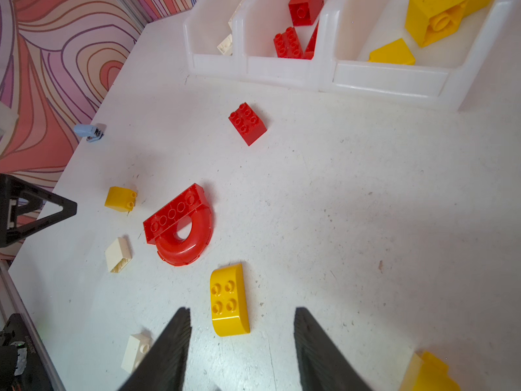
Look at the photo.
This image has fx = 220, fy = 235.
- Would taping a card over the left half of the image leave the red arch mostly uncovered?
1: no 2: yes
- 1
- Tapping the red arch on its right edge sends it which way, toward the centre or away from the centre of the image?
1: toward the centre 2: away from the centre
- 2
